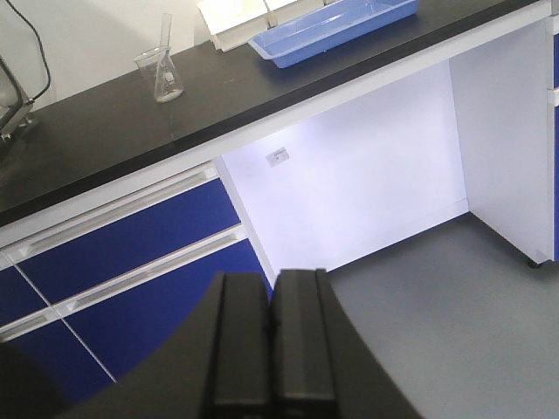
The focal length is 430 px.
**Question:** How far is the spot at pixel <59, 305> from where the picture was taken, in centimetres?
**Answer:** 83.7

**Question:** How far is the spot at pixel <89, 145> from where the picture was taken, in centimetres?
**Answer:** 85.9

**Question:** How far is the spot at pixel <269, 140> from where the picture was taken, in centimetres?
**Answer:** 116.3

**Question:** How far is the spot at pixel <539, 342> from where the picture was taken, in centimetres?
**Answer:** 102.4

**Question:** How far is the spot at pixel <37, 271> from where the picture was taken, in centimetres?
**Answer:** 79.4

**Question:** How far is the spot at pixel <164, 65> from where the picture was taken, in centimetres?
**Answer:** 90.2

